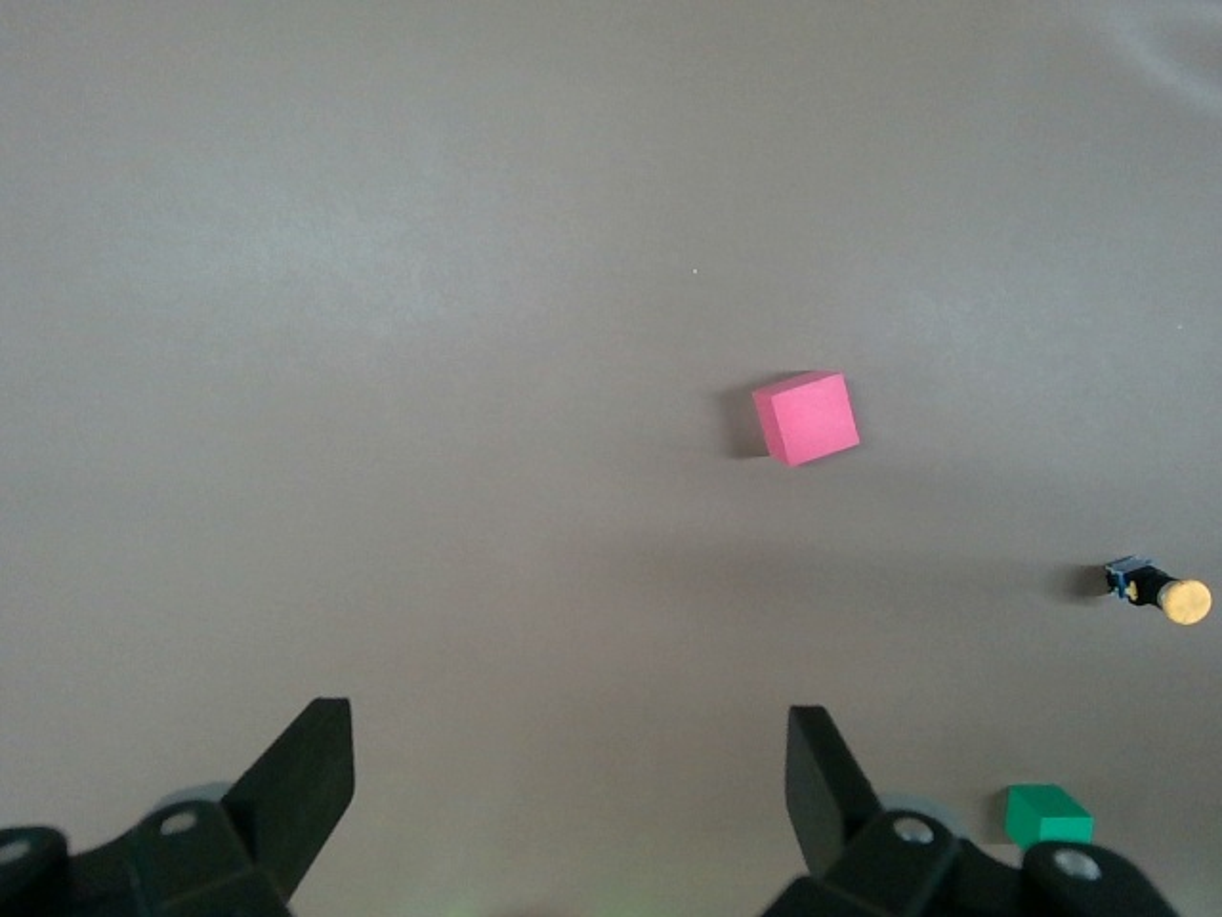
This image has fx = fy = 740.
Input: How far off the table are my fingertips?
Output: I'd estimate 47.7cm.
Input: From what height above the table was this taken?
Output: It's 62.9cm up.
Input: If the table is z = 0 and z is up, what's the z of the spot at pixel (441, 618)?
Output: Its height is 0.0cm.
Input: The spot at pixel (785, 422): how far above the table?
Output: Its height is 6.0cm.
